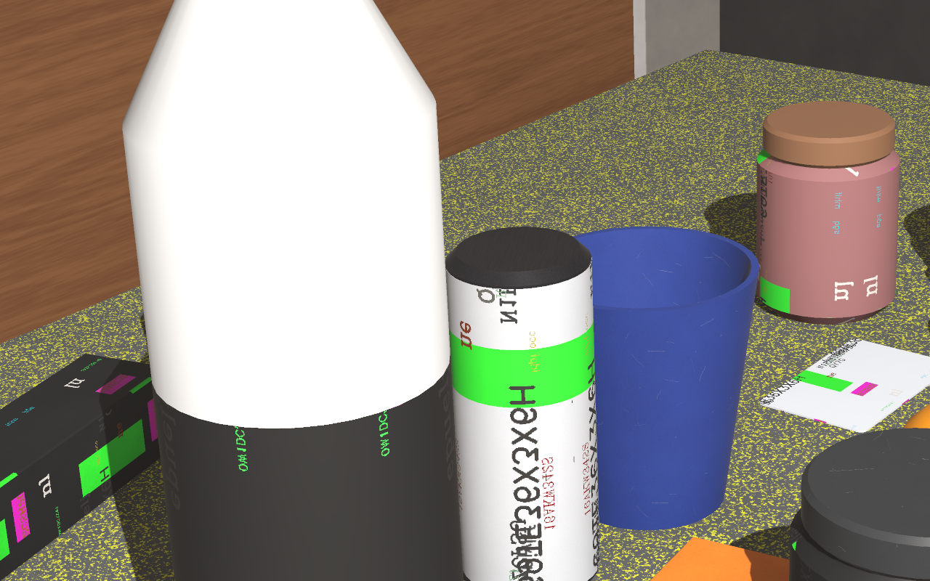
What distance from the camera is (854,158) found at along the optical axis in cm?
96.9

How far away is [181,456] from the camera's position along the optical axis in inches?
23.22

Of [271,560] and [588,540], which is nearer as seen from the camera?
[271,560]

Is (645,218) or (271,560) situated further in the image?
(645,218)

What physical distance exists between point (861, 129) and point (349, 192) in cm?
48.2

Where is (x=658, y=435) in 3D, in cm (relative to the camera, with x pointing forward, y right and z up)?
(80.1, 7.5, -5.6)

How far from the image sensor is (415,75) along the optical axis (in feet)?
1.885

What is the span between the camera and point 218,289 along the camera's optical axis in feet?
1.828

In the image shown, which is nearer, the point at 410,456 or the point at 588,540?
the point at 410,456

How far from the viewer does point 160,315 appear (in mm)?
576

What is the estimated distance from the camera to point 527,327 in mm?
729

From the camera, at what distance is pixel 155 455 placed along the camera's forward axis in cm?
89.9

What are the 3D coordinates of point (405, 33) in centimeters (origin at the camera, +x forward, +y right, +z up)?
(132.5, -3.8, 16.5)

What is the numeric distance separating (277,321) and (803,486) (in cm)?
18.9

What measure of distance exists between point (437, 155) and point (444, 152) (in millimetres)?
800

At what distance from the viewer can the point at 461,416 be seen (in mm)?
758

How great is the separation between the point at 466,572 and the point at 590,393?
8.8 centimetres
